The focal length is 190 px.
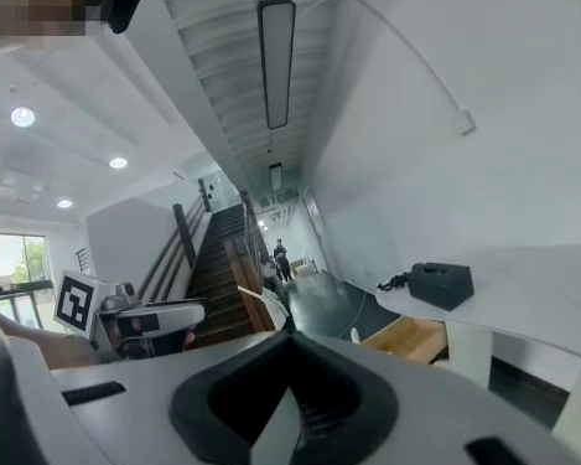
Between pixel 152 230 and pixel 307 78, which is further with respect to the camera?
pixel 152 230

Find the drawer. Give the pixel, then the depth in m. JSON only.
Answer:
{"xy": [413, 336], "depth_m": 0.682}

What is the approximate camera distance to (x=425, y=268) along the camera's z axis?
0.594 metres

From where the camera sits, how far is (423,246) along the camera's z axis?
1168 millimetres

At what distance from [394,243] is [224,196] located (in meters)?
6.336

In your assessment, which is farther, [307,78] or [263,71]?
[307,78]

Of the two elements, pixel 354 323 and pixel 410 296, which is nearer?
pixel 410 296

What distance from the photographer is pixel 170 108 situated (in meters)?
3.497

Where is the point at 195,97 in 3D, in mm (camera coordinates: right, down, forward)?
(-752, -1083, 1219)

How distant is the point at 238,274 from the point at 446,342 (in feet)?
4.306

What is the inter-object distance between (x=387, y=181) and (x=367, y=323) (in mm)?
1508

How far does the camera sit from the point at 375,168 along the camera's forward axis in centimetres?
143.0

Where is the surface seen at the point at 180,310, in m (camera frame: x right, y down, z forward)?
(-0.124, 0.087, 0.181)

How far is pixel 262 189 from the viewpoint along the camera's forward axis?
4.398 metres

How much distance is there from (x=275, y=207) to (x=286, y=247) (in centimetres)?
122.0

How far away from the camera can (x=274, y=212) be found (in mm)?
5427

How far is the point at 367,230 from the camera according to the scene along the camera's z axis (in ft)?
6.443

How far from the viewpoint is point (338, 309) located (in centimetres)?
247.9
